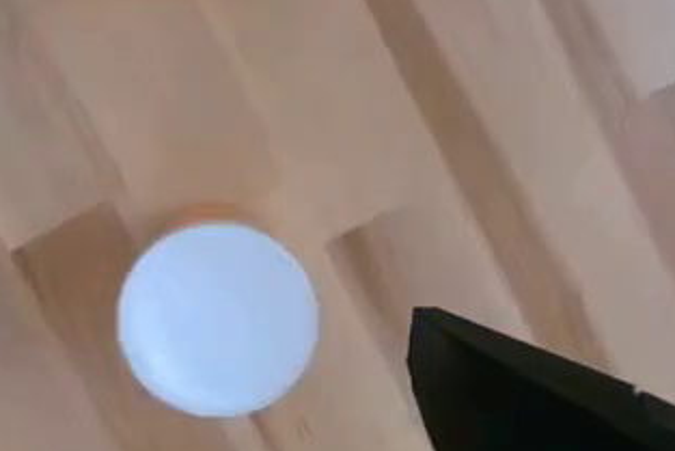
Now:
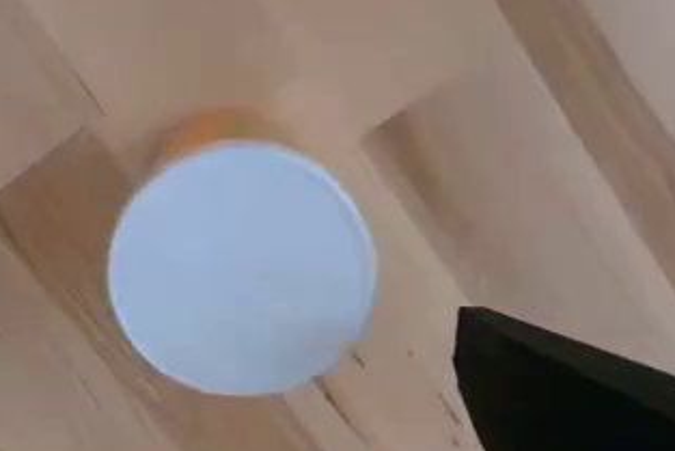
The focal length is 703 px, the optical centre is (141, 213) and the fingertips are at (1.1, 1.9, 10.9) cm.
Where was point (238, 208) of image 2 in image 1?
[222, 268]
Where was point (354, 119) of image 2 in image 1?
[322, 225]
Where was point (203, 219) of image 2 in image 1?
[196, 272]
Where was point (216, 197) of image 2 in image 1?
[207, 258]
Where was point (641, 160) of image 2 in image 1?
[546, 293]
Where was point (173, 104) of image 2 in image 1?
[181, 192]
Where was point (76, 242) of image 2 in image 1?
[84, 291]
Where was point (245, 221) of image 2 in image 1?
[225, 278]
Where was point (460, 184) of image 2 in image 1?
[400, 291]
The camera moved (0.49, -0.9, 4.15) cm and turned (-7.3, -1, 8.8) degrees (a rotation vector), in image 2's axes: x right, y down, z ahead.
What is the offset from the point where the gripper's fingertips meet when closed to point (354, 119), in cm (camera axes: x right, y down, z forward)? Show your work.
Match in image 1: (322, 225)
Lens distortion: small
With the camera's turn undone = (322, 225) rotated by (7.3, 1, -8.8) degrees = (329, 106)
Parallax in x = 329 - 354 = -25 px
Pixels from centre = 329 - 141 = 188 px
Depth = (focal length * move right - pixels from centre * move ahead) / parallax = (703 * 0.49 - 188 * 4.15) / (-25) = (344.47 - 780.2) / (-25) = -435.73 / (-25) = 17.4 cm
Right of the camera = (x - centre x) * depth / focal length = (354 - 141) * 17.4 / 703 = 5.3 cm
Down from the camera = (y - centre y) * depth / focal length = (119 - 213) * 17.4 / 703 = -2.3 cm
Offset = (right, down, depth) - fingertips = (5.3, -2.3, 17.4) - (1.1, 1.9, 10.9) = (4.2, -4.2, 6.5) cm
Between the fingers? no
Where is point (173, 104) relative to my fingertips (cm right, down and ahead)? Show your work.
Match in image 1: (181, 192)
Lens distortion: small
With the camera's turn undone = (181, 192) rotated by (7.3, 1, -8.8) degrees = (183, 95)
Parallax in x = 183 - 173 = 10 px
Pixels from centre = 183 - 141 = 42 px
Depth = (focal length * move right - pixels from centre * move ahead) / parallax = (703 * 0.49 - 42 * 4.15) / 10 = (344.47 - 174.3) / 10 = 170.17 / 10 = 17.0 cm
Right of the camera = (x - centre x) * depth / focal length = (173 - 141) * 17.0 / 703 = 0.8 cm
Down from the camera = (y - centre y) * depth / focal length = (104 - 213) * 17.0 / 703 = -2.6 cm
Offset = (right, down, depth) - fingertips = (0.8, -2.6, 17.0) - (1.1, 1.9, 10.9) = (-0.3, -4.5, 6.1) cm
Between the fingers? no
